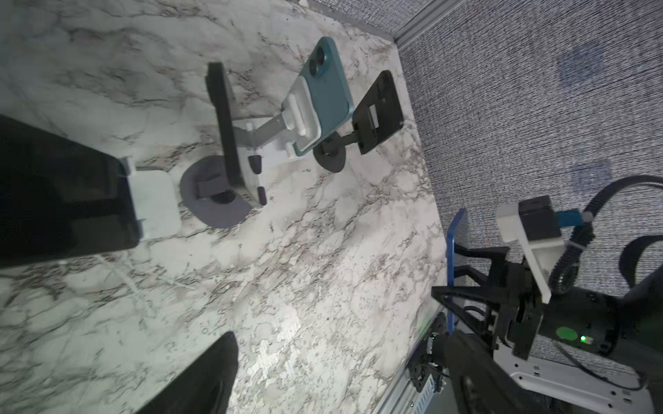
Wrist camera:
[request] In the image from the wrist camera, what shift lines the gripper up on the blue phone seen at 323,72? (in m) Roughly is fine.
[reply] left: 0.01m and up: 0.10m
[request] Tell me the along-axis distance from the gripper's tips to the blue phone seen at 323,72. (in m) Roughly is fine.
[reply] 0.20m
